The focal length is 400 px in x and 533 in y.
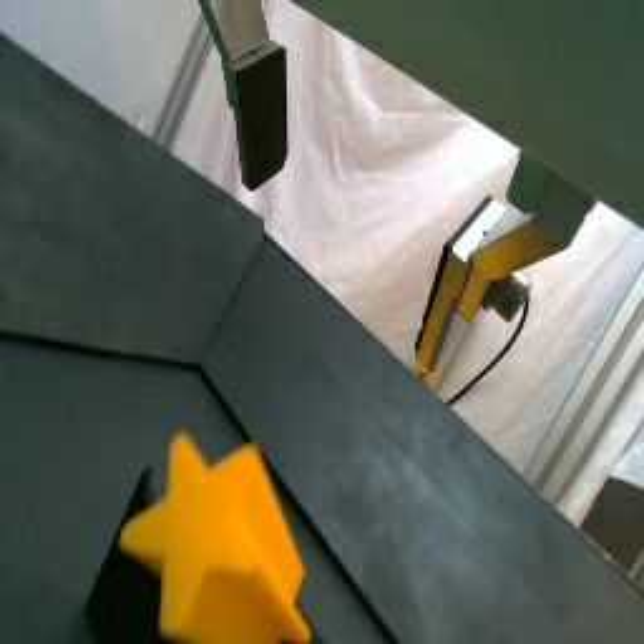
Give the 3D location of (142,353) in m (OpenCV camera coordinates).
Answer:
(-0.194, 0.024, 0.442)

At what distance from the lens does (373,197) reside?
27.74 inches

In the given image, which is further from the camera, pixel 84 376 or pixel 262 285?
pixel 262 285

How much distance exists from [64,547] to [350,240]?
558 mm

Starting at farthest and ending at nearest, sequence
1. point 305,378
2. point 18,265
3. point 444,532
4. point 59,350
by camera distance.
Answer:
point 305,378 → point 444,532 → point 59,350 → point 18,265

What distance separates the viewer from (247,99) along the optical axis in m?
0.13

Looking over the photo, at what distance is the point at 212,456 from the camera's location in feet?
1.32

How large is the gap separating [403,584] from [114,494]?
0.26 metres

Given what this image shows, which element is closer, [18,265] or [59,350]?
[18,265]

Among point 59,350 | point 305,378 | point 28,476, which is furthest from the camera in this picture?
point 305,378

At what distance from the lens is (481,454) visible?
0.45 meters

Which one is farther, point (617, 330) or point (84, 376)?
point (617, 330)

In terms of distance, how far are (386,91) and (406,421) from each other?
49.0 centimetres

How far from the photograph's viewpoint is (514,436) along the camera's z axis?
529 millimetres

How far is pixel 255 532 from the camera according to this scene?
0.505 feet

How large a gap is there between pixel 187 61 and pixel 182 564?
1002 millimetres

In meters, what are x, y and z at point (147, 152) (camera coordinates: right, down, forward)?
(-0.203, -0.158, 0.476)

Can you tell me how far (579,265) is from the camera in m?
0.52

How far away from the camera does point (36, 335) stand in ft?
1.15

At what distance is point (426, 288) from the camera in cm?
60.9

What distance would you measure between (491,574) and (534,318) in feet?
0.91

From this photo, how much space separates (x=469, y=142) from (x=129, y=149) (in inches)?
20.02

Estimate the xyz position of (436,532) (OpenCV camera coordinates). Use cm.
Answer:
(12.5, 15.9, 40.0)
